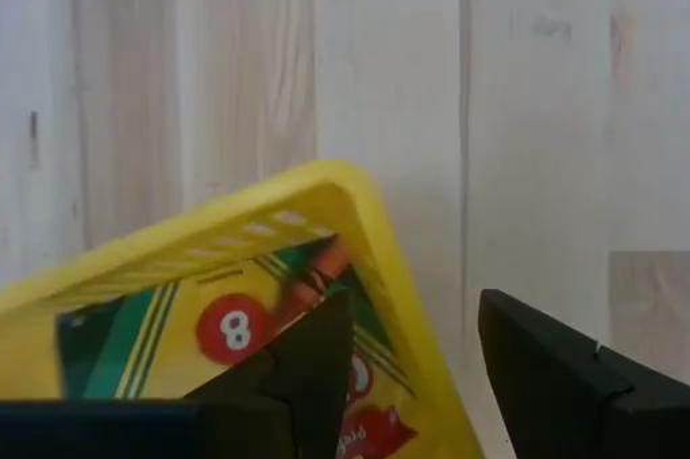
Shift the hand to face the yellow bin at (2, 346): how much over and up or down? 0.132 meters to the left, 0.026 meters down.
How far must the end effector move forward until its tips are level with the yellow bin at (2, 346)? 0.021 meters.
